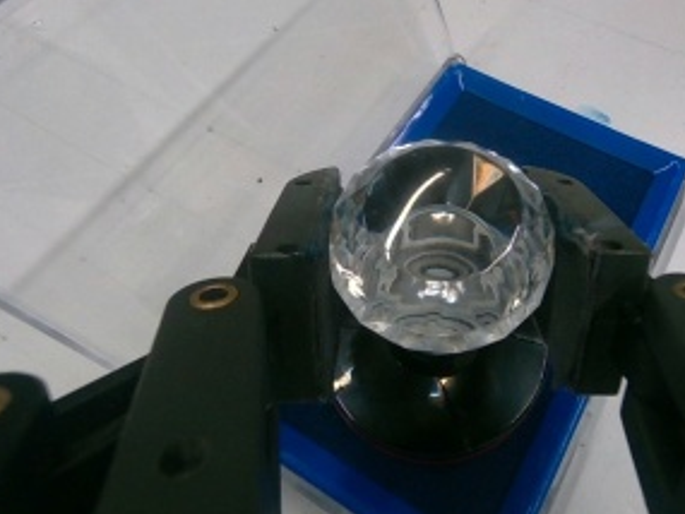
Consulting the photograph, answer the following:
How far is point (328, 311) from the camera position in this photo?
88 mm

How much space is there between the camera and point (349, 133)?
0.604ft

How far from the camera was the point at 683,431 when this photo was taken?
5.9 centimetres

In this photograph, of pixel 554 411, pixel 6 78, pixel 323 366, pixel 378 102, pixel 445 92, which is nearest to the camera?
pixel 323 366

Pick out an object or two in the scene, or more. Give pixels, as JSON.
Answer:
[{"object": "faceted clear crystal knob", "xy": [441, 241]}]

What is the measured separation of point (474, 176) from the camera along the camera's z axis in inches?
3.47

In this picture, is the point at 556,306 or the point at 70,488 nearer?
the point at 70,488

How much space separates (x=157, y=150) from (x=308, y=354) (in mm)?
131

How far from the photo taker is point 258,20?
21.5 centimetres

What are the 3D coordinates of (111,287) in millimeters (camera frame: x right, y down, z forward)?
(-69, 9, 167)

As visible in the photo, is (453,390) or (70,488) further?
(453,390)

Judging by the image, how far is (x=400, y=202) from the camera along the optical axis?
8.9cm

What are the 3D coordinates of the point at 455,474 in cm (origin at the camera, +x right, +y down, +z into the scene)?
(2.6, 5.0, 11.8)

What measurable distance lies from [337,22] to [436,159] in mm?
143

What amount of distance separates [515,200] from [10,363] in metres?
0.149

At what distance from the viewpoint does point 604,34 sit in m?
0.193

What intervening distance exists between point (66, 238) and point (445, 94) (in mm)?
130

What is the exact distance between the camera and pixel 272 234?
8.5 centimetres
